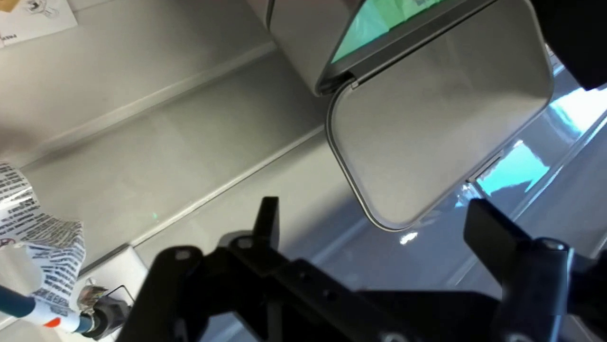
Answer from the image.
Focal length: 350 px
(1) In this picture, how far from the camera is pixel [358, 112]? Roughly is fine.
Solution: About 23 cm.
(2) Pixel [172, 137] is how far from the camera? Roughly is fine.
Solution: About 31 cm.
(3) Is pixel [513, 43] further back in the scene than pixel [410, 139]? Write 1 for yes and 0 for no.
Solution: 1
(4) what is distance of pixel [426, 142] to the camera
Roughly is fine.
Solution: About 26 cm.
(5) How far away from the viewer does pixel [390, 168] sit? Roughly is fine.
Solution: About 24 cm.
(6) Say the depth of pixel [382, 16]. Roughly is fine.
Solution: About 23 cm.
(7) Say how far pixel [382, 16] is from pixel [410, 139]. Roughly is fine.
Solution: About 9 cm.
